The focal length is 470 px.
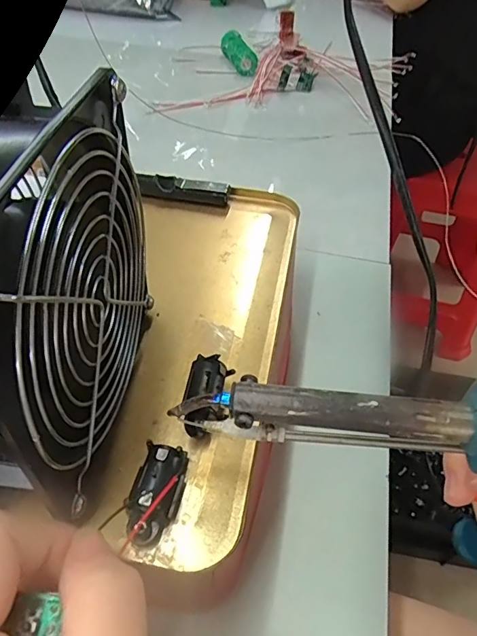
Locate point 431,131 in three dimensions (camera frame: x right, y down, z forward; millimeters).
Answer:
(428, -414, 1035)

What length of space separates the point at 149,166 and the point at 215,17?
0.439 metres

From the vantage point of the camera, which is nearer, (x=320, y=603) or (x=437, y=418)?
(x=437, y=418)

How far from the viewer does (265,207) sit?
1.017 ft

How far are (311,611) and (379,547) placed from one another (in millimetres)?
43

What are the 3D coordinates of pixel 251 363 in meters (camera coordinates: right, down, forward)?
(0.006, 0.022, 0.227)

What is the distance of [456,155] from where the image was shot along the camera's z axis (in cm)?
107.4

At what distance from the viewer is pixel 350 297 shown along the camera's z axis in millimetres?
348

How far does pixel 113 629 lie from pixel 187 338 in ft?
0.450

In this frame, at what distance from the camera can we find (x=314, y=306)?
33.7 cm

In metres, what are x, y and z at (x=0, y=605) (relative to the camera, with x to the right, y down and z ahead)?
(-0.059, 0.072, 0.116)

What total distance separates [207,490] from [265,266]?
0.135 m

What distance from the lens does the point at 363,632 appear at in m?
0.209

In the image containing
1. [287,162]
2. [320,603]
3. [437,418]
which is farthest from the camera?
[287,162]

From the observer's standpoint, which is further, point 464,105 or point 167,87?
point 464,105

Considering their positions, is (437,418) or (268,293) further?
(268,293)

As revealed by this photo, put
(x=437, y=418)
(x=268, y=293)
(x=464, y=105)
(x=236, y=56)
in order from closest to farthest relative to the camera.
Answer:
(x=437, y=418)
(x=268, y=293)
(x=236, y=56)
(x=464, y=105)

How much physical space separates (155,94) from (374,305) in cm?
68.8

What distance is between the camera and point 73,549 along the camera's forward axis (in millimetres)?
138

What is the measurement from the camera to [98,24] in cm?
76.1

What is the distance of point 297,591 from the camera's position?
220 mm

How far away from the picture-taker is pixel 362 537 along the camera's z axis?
0.744ft

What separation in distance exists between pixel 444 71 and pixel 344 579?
0.962m
